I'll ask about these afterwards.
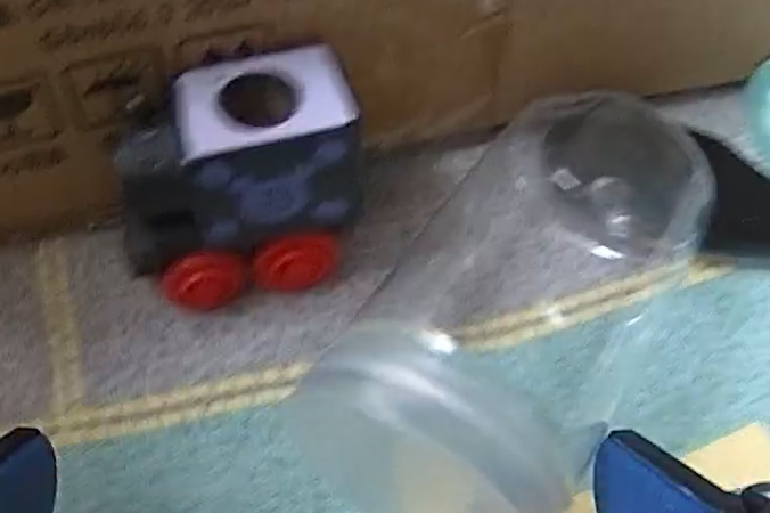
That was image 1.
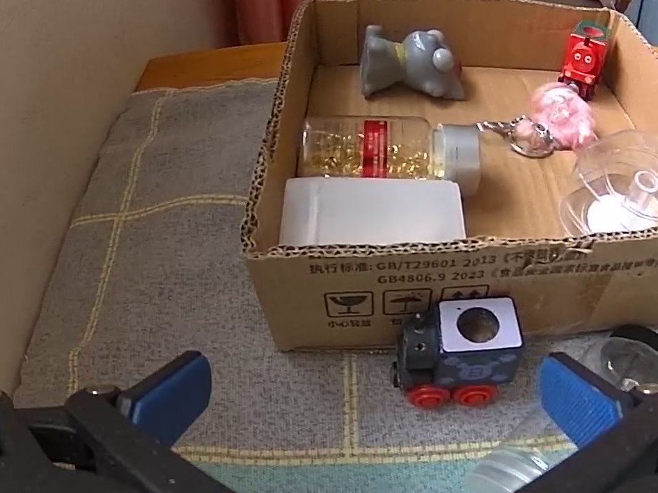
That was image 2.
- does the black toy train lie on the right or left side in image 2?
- Right.
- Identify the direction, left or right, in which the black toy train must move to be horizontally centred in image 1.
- Right.
